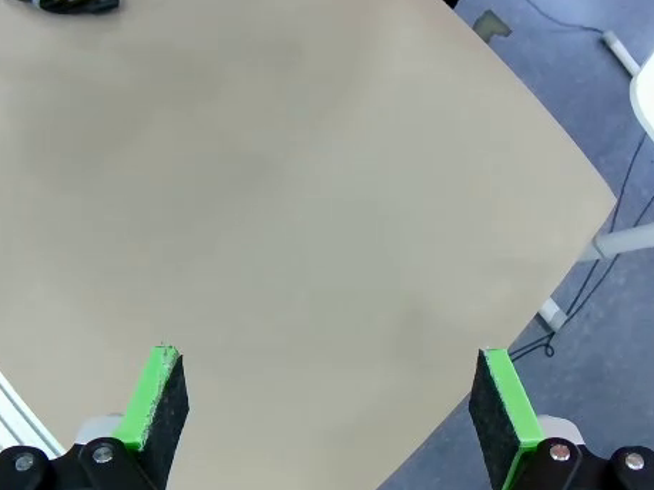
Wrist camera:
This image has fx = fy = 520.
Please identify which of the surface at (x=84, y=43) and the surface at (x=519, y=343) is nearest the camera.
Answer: the surface at (x=84, y=43)
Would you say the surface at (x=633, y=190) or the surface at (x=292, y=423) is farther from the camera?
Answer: the surface at (x=633, y=190)
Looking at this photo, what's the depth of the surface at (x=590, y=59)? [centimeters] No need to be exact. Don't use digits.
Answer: one hundred sixty-three centimetres
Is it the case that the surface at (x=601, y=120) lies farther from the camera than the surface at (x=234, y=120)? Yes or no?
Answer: yes
